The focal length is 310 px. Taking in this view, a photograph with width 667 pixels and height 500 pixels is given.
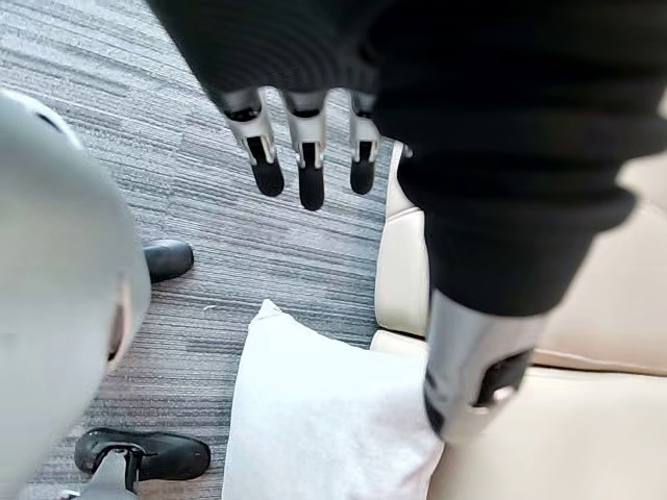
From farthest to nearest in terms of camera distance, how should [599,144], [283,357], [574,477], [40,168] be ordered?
[283,357] > [574,477] > [40,168] > [599,144]

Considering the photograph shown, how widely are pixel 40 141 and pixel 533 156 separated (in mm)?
150

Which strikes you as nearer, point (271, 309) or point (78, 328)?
point (78, 328)

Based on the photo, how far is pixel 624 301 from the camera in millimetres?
339

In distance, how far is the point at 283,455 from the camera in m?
0.352

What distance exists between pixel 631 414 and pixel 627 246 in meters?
0.181

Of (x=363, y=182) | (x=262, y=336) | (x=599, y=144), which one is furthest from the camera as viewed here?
(x=262, y=336)

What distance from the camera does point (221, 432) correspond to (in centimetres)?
55.0

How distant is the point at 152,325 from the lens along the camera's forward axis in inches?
20.65

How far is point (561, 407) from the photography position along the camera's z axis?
31.4 cm

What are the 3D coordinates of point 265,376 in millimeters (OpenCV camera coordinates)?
(-102, 157, 424)

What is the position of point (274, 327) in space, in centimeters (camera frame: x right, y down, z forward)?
(-10.9, 11.1, 51.4)

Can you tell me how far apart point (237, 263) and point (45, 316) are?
1.614ft

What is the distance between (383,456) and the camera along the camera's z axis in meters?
0.286

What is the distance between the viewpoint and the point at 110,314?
0.142 metres

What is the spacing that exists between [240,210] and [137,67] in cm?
29.9

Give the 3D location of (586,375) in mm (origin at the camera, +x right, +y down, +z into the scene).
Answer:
(251, 120, 325)

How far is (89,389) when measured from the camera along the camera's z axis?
0.443 ft

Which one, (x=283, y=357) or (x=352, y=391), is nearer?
(x=352, y=391)

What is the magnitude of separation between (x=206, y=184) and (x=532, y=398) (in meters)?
0.579

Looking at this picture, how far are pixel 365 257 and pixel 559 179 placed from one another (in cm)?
64.2

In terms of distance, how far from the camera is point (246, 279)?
1.957ft

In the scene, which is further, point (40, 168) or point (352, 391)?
point (352, 391)
